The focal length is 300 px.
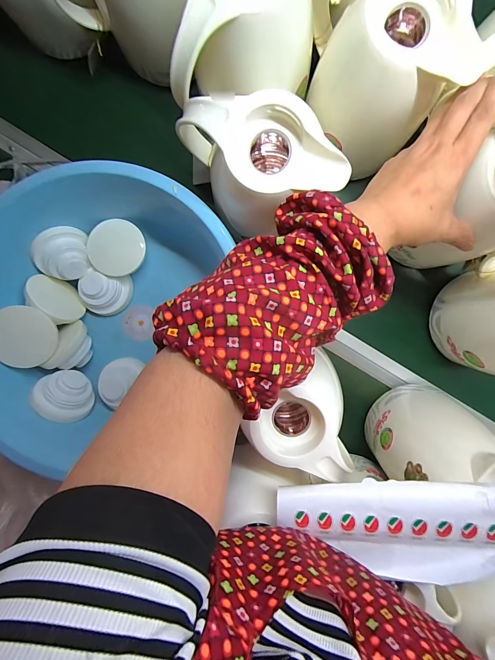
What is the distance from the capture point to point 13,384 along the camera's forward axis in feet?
1.241

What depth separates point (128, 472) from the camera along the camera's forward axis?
0.162m

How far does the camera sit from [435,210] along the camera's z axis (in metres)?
0.278

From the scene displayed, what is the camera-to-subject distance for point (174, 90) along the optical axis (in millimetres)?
330

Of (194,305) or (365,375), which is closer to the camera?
(194,305)

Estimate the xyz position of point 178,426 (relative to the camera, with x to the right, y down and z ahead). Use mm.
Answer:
(-41, 57, 179)

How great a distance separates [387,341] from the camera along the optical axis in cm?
49.8

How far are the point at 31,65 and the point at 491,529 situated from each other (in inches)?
33.46

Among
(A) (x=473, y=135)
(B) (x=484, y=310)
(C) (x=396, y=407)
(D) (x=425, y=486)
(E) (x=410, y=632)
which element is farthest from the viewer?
(C) (x=396, y=407)

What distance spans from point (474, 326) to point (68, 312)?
596mm

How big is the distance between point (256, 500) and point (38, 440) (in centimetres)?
35.6

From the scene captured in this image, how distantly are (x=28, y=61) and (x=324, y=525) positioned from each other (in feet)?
2.517

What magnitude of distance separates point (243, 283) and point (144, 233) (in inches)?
11.48

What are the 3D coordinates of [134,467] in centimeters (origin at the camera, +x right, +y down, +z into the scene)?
(-6.1, 7.4, 16.4)

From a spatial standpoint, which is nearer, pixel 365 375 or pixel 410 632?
pixel 410 632

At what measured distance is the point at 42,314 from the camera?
14.87 inches

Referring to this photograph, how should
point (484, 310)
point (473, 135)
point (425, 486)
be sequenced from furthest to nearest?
point (484, 310)
point (425, 486)
point (473, 135)

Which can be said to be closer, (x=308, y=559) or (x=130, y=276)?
(x=308, y=559)

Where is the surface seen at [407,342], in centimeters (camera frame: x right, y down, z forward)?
(26.1, 2.1, 49.7)

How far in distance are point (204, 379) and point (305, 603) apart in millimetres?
185

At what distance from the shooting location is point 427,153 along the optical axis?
10.92 inches

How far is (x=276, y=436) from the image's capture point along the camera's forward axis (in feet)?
1.070

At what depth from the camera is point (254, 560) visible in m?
0.237
